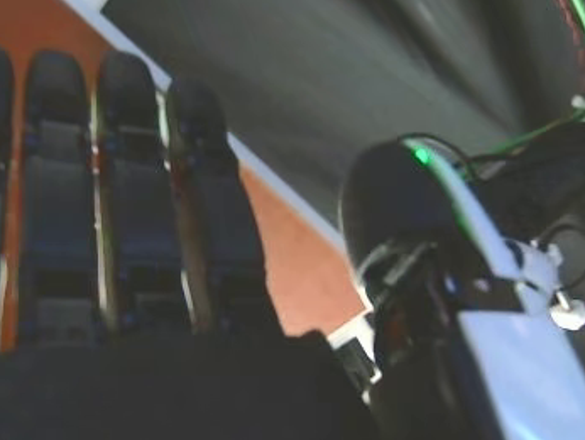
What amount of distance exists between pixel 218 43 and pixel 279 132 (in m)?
0.136

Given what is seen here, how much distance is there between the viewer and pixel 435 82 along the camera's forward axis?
2.220ft

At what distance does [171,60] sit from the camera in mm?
704

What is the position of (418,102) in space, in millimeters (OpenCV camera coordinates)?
(155, -144, 690)

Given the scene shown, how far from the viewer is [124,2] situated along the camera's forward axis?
26.61 inches

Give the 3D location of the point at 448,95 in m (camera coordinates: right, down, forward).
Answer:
(0.191, -0.151, 0.683)

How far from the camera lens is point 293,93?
2.315ft

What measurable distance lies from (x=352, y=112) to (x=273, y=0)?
16.5cm

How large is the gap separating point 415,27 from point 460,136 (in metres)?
0.146

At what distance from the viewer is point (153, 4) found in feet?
2.211

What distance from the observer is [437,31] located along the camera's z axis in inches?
25.61

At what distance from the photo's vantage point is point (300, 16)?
2.162 feet

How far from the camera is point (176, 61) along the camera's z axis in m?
0.704

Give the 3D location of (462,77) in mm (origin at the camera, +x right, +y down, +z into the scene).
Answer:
(203, -170, 670)

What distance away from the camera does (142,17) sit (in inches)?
26.83
